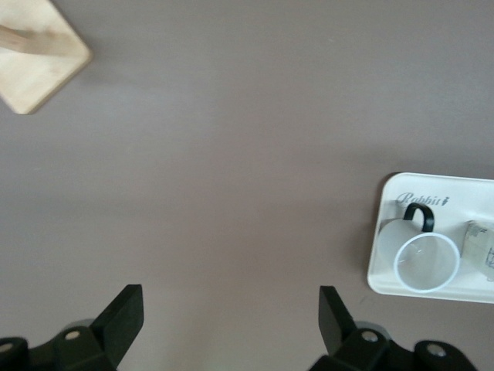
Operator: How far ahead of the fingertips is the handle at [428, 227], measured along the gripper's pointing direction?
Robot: 26.9 centimeters
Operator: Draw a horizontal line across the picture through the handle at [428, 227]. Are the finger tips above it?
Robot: no
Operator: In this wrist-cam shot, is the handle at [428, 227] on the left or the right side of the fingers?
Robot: right
